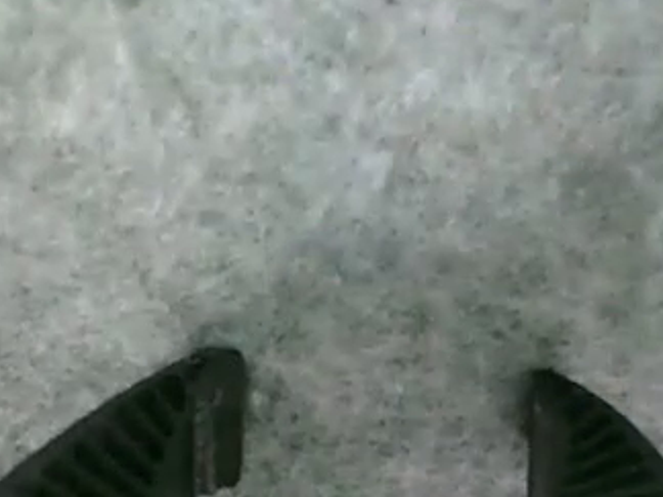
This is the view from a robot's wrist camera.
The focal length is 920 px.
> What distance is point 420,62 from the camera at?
Maybe 3.9 in.
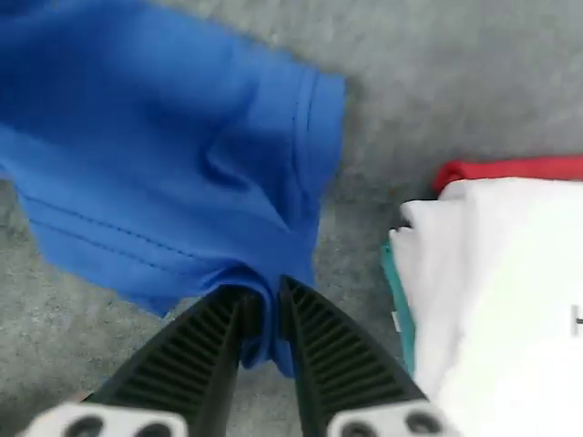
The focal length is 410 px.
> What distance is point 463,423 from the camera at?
Maybe 8.5 in.
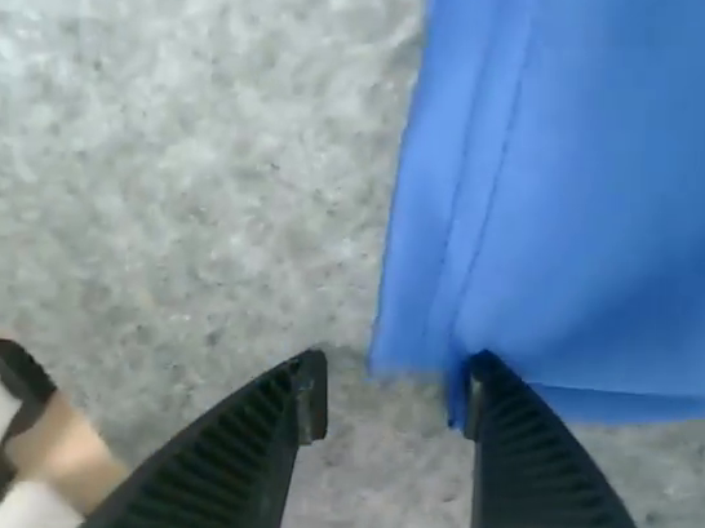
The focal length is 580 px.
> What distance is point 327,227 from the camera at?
Maybe 4.4 in.
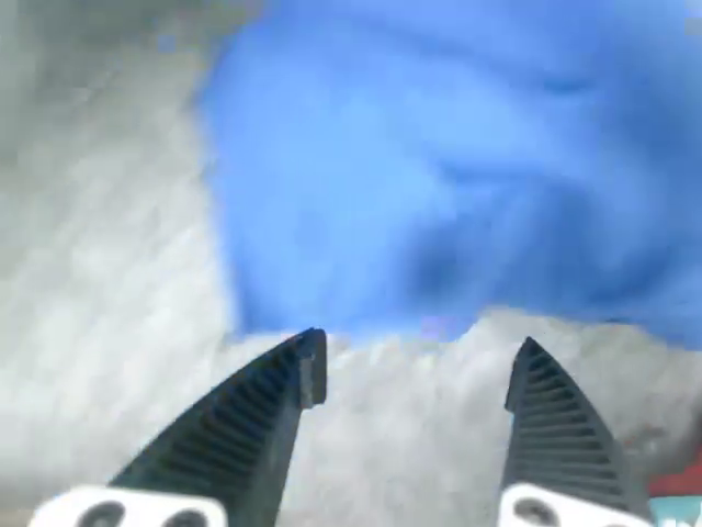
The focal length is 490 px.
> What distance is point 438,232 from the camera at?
Maybe 7.2 in.
